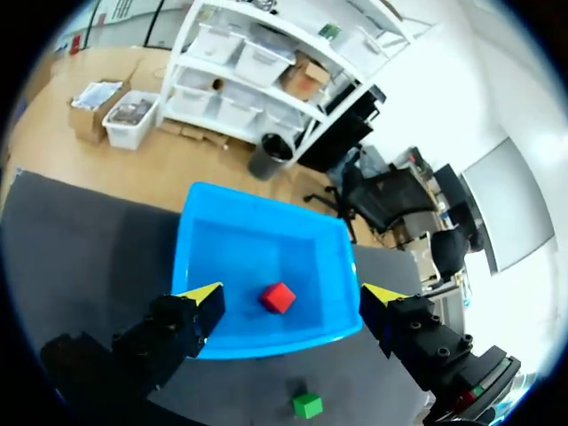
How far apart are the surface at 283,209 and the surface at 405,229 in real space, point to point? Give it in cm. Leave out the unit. 238.1
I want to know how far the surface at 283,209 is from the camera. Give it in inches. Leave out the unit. 9.1
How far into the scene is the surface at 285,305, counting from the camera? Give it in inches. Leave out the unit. 8.3
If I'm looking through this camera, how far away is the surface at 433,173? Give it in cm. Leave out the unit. 220.5
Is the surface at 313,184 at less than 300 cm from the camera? Yes
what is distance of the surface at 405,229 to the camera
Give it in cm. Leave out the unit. 210.0
